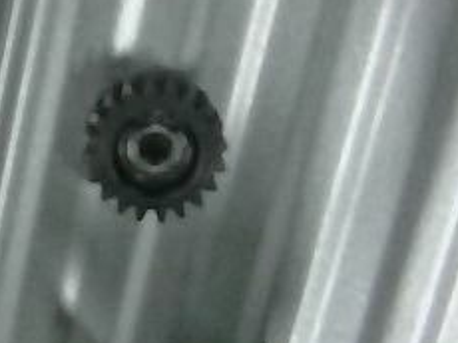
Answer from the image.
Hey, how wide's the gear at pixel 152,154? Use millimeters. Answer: 20 mm
